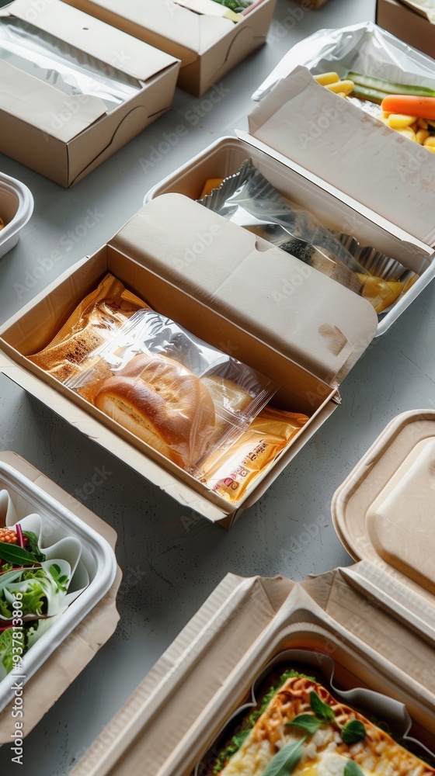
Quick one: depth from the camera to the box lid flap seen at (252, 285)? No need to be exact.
~68 centimeters.

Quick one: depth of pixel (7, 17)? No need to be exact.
~84 centimeters.

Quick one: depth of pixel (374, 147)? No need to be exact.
~75 centimeters.

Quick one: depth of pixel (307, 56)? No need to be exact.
~84 centimeters.

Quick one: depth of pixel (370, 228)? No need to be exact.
~74 centimeters.

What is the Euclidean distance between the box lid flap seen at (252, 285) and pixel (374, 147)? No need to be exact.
~16 centimeters.

